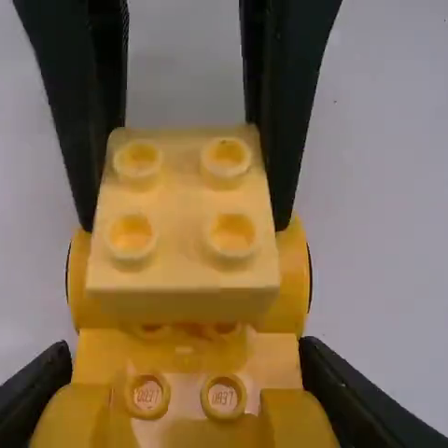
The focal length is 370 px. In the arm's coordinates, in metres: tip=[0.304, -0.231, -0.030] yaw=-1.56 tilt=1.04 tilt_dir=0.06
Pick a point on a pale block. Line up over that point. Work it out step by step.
Pale block: at (182, 218)
Spot straight below the gripper: (185, 359)
Error right in the image ≈ 0.003 m
Error up in the image ≈ 0.015 m
Image right, in the arm's axes = (cos(yaw), sin(yaw)) = (cos(-1.56), sin(-1.56)) = (0.011, -1.000)
Image up, in the arm's axes = (-sin(yaw), cos(yaw)) = (1.000, 0.011)
Move = error right * image right + error up * image up = 0.003 * (0.011, -1.000) + 0.015 * (1.000, 0.011) = (0.015, -0.003) m
Goal = tip + move = (0.304, -0.231) + (0.015, -0.003) = (0.319, -0.234) m
Length of the move = sqrt(0.015^2 + (-0.003)^2) = 0.015 m
Lined up to begin with (within 0.02 m)? 0.015 < 0.02, so yes
